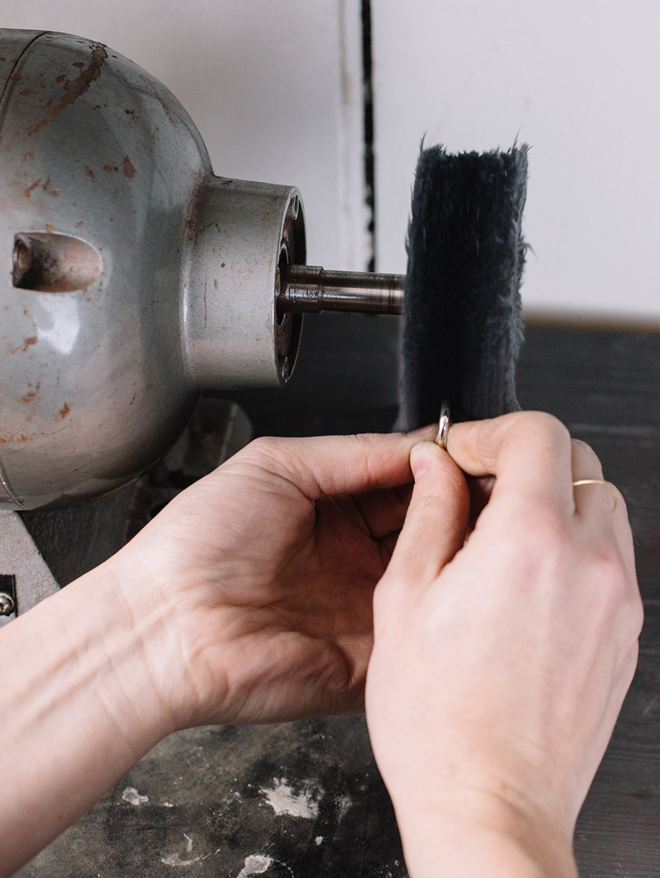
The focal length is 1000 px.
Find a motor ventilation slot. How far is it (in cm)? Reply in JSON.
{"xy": [53, 262], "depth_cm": 42.2}
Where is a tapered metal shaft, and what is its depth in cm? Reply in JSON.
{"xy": [339, 291], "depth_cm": 49.8}
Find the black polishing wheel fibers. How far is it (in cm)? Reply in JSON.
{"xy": [463, 285], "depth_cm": 47.9}
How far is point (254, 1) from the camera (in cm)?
63.6
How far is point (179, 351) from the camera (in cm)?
47.4
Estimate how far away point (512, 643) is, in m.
0.372
